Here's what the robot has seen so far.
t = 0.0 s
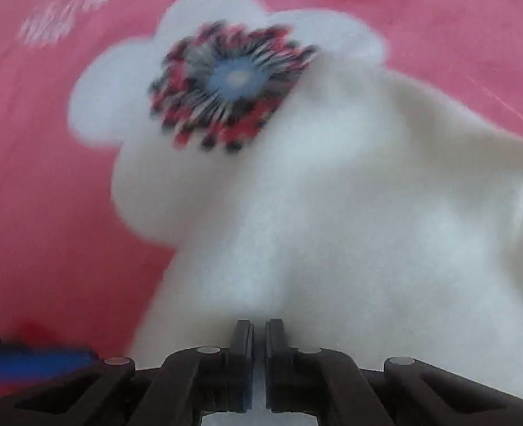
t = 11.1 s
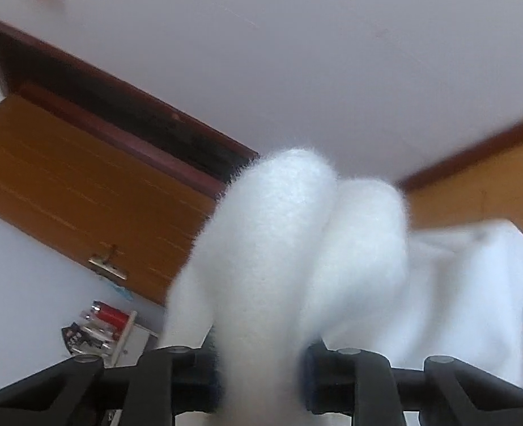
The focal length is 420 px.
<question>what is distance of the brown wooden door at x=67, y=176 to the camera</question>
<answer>~2106 mm</answer>
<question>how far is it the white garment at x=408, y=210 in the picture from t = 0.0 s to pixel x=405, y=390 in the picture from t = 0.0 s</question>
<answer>~114 mm</answer>
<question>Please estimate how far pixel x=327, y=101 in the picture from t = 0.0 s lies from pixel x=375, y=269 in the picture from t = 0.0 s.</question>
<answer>~106 mm</answer>
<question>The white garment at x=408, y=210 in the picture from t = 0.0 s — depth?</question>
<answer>~176 mm</answer>
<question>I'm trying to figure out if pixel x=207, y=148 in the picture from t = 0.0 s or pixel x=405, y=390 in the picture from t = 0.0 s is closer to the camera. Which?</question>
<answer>Pixel x=405, y=390 in the picture from t = 0.0 s</answer>
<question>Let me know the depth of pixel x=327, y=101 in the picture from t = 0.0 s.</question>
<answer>~227 mm</answer>
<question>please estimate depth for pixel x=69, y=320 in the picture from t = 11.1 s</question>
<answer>~2116 mm</answer>
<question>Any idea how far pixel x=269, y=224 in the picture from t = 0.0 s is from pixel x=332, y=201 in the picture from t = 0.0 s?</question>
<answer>~31 mm</answer>
